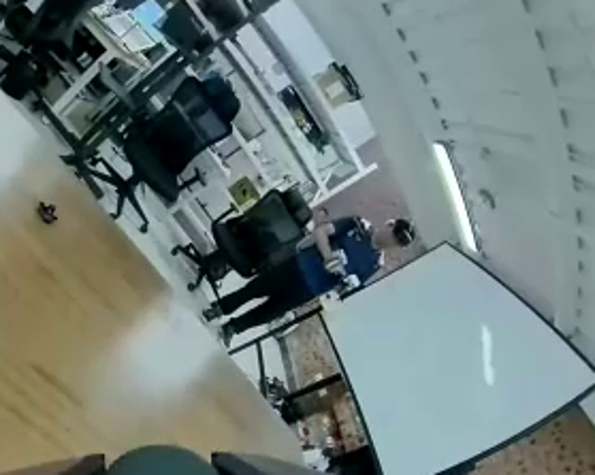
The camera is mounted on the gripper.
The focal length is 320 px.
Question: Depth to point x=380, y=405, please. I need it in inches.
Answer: ~54.6 in

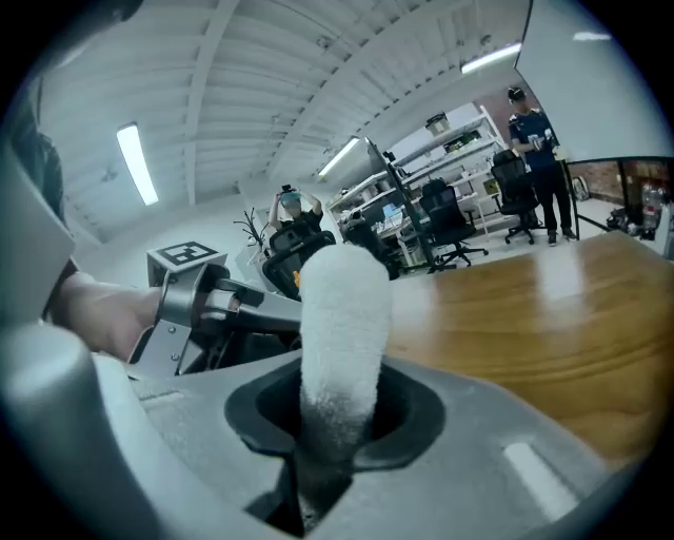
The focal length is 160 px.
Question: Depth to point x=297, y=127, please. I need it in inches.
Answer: ~75.3 in

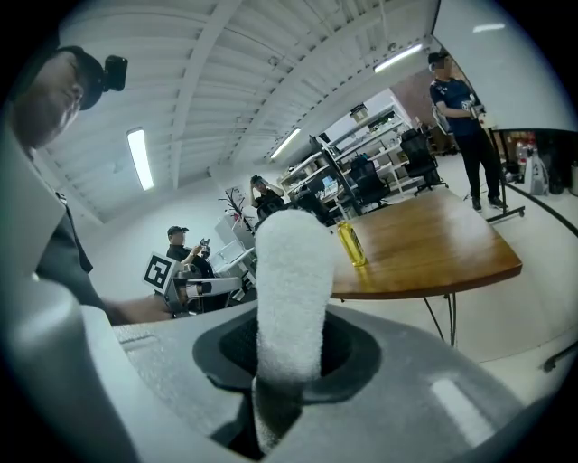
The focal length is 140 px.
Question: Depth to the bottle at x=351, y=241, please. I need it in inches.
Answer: ~15.9 in

